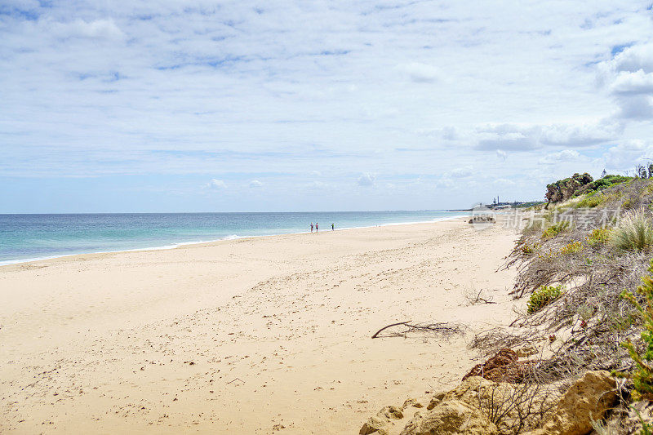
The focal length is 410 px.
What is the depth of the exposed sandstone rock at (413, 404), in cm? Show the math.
Opposite edges: (402, 406), (423, 405)
Physical span: about 22.1 cm
Apparent span = sqrt((423 - 402)^2 + (406 - 405)^2) = 21 px
Depth = focal length * physical span / apparent span = 410 * 22.1 / 21 = 431.5 cm
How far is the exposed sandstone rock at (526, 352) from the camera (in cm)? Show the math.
Opposite edges: (517, 354), (537, 348)
Physical span: about 22.9 cm
Apparent span = sqrt((537 - 517)^2 + (354 - 348)^2) = 21 px
Depth = focal length * physical span / apparent span = 410 * 22.9 / 21 = 447.1 cm
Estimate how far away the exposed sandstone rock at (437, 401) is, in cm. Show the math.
Opposite edges: (426, 408), (447, 391)
Physical span: about 25.1 cm
Apparent span = sqrt((447 - 426)^2 + (408 - 391)^2) = 27 px
Depth = focal length * physical span / apparent span = 410 * 25.1 / 27 = 381.1 cm
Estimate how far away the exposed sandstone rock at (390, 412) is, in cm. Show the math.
Opposite edges: (377, 413), (403, 415)
Physical span: about 25.7 cm
Apparent span = sqrt((403 - 377)^2 + (415 - 413)^2) = 26 px
Depth = focal length * physical span / apparent span = 410 * 25.7 / 26 = 405.3 cm
